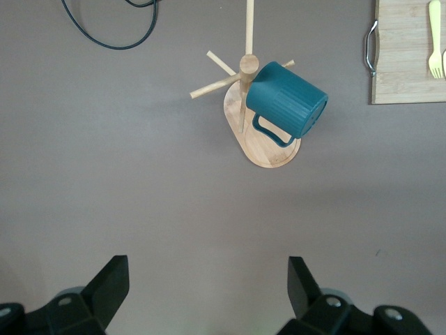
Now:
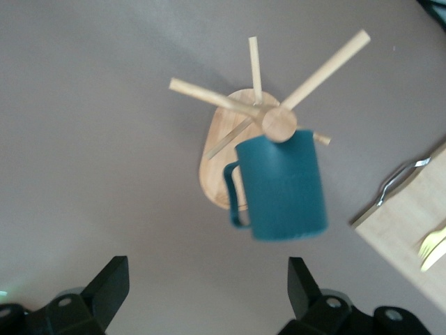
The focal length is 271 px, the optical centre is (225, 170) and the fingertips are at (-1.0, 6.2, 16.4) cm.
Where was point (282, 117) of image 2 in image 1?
[247, 59]
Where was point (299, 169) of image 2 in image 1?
[283, 81]
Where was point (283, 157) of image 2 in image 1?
[270, 82]
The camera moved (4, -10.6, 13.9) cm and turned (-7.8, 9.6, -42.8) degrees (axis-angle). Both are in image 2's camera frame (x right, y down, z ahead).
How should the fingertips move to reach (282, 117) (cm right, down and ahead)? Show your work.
Same point in image 1: (247, 59)
Lens distortion: small
Corrected for the turn = (247, 59) rotated by (7.8, -9.6, 42.8) degrees = (291, 51)
Parallax in y = 51 − 117 = -66 px
Pixels from centre = 51 − 170 = -119 px
Depth = (focal length × move down − pixels from centre × move ahead) / parallax = (271 × (-10.6) − (-119) × 13.9) / (-66) = (-2872.6 − (-1654.1)) / (-66) = -1218.5 / (-66) = 18.5 cm
Right of the camera = (x − centre x) × depth / focal length = (282 − 225) × 18.5 / 271 = 3.9 cm
Down from the camera = (y − centre y) × depth / focal length = (117 − 170) × 18.5 / 271 = -3.6 cm
From the fingertips = (right, down, depth) − fingertips = (3.9, -3.6, 18.5) − (-1.0, 6.2, 16.4) = (4.9, -9.8, 2.1) cm
Between the fingers? no
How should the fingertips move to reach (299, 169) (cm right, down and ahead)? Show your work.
Same point in image 1: (283, 81)
Lens distortion: small
Corrected for the turn = (283, 81) rotated by (7.8, -9.6, 42.8) degrees = (300, 94)
Parallax in y = 94 − 169 = -75 px
Pixels from centre = 94 − 170 = -76 px
Depth = (focal length × move down − pixels from centre × move ahead) / parallax = (271 × (-10.6) − (-76) × 13.9) / (-75) = (-2872.6 − (-1056.4)) / (-75) = -1816.2 / (-75) = 24.2 cm
Right of the camera = (x − centre x) × depth / focal length = (299 − 225) × 24.2 / 271 = 6.6 cm
Down from the camera = (y − centre y) × depth / focal length = (169 − 170) × 24.2 / 271 = -0.1 cm
From the fingertips = (right, down, depth) − fingertips = (6.6, -0.1, 24.2) − (-1.0, 6.2, 16.4) = (7.6, -6.3, 7.8) cm
Between the fingers? no
